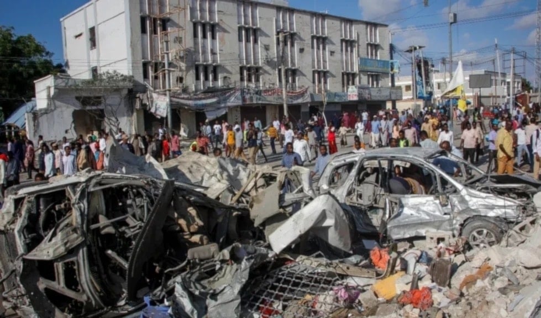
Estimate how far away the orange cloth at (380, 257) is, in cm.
664.1
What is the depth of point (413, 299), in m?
5.320
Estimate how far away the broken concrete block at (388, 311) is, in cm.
526.6
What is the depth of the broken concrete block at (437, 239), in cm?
696.5
